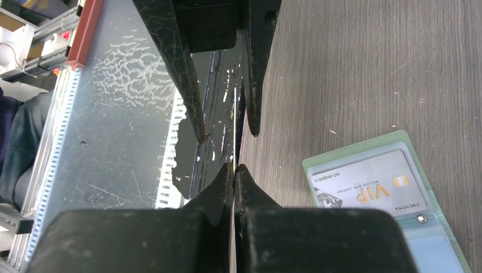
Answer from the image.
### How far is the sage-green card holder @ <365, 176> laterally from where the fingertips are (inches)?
right: 4.8 in

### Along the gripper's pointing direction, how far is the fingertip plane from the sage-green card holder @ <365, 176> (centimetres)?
3.8 cm

